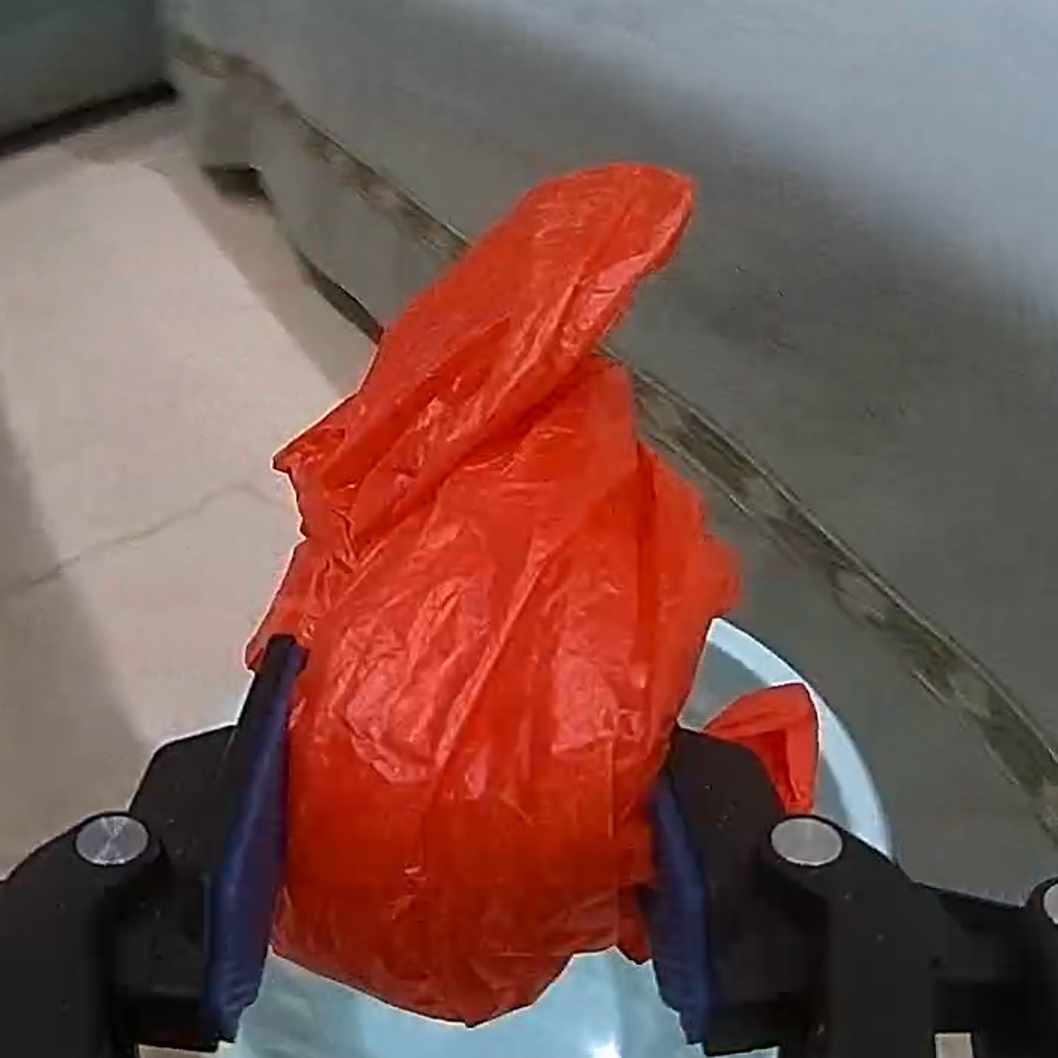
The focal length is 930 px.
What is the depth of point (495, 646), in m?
0.10
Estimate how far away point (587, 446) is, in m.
0.12
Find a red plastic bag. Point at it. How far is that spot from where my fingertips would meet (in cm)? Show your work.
Where the fingertips would meet: pixel (472, 700), depth: about 12.9 cm
Red plastic bag: pixel (503, 590), depth: about 10.3 cm
Forward = object depth - fingertip depth = 10.3 - 12.9 = -2.6 cm
Right of the fingertips: about 0.3 cm
Down from the fingertips: about -2.0 cm
Total distance = sqrt(forward^2 + right^2 + down^2) = sqrt((-2.6)^2 + 0.3^2 + (-2.0)^2) = 3.3 cm
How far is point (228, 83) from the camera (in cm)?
100.8
